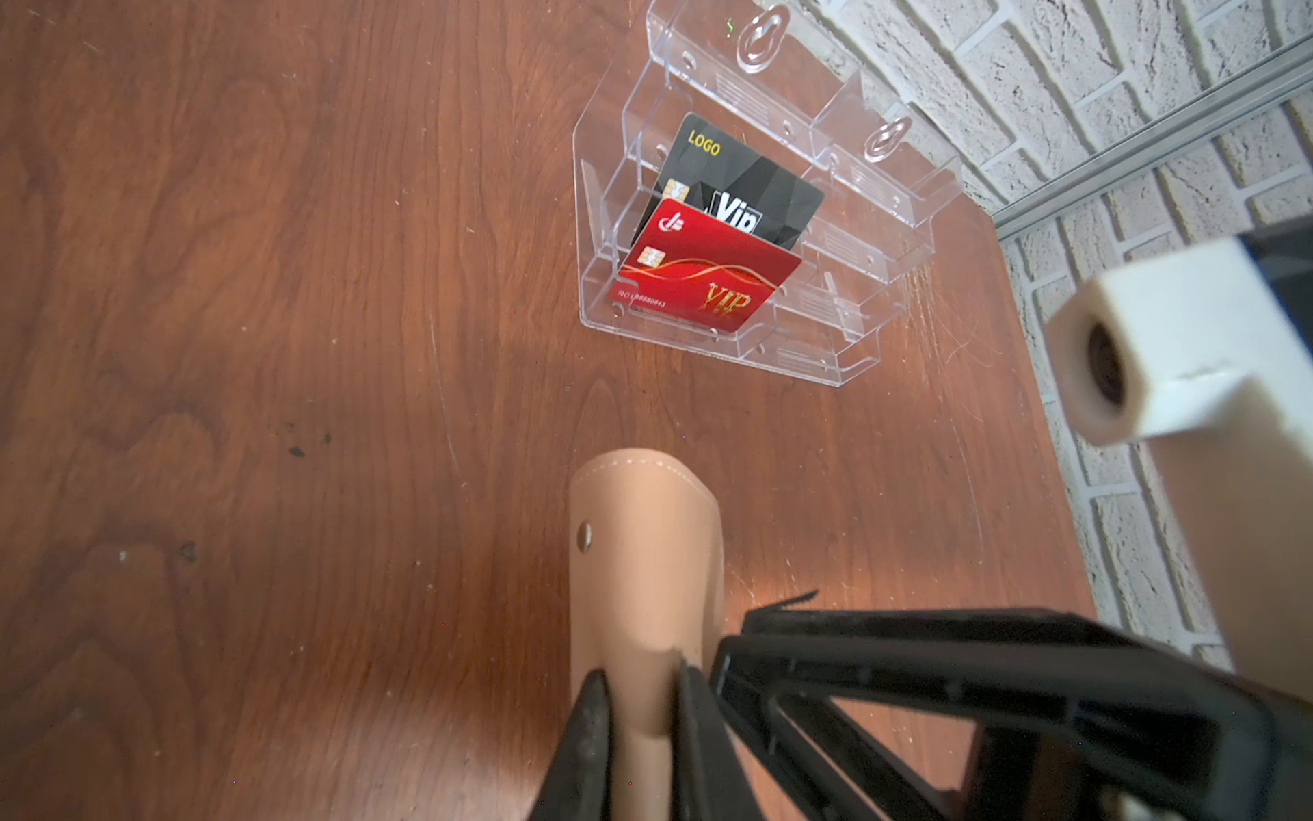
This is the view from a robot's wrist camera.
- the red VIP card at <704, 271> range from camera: 21.6 centimeters.
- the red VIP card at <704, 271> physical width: 5.2 centimeters.
